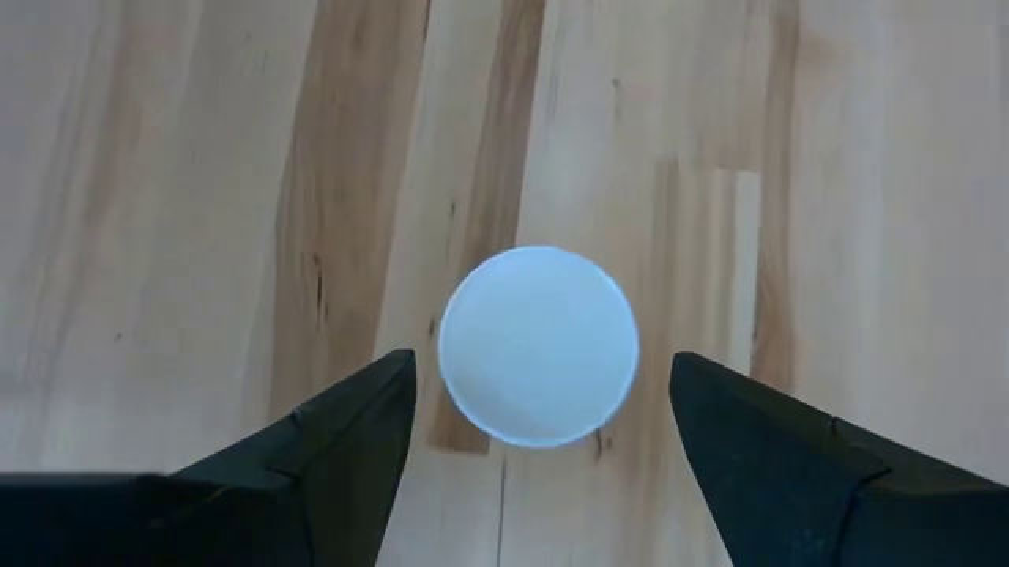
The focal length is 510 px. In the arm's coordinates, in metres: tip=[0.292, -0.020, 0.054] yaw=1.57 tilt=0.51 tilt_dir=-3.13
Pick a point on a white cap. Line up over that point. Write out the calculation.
White cap: pixel (538, 337)
Where the gripper would land: (554, 376)
Offset right in the image ≈ -0.003 m
Offset up in the image ≈ 0.009 m
Image right, in the arm's axes = (cos(yaw), sin(yaw)) = (cos(1.57), sin(1.57)) = (0.001, 1.000)
Image up, in the arm's axes = (-sin(yaw), cos(yaw)) = (-1.000, 0.001)
Move = offset right × image right + offset up × image up = -0.003 × (0.001, 1.000) + 0.009 × (-1.000, 0.001) = (-0.009, -0.003) m
Goal = tip + move = (0.292, -0.020) + (-0.009, -0.003) = (0.283, -0.023) m
Distance to move = √((-0.009)² + (-0.003)²) = 0.009 m
Lined up already (within 0.02 m)? 0.009 < 0.02, so yes
